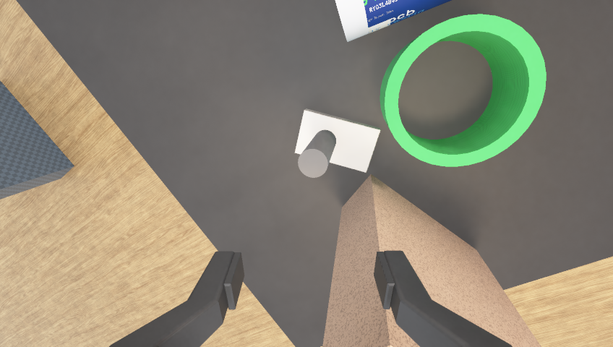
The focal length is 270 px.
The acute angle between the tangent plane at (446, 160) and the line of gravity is 90 degrees.
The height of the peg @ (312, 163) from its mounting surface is 2.6 inches.
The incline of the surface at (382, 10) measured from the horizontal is 52 degrees.
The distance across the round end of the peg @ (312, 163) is 0.8 inches.
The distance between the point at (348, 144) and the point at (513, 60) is 4.8 inches.
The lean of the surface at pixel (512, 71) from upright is 0 degrees.
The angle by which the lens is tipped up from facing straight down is 23 degrees.
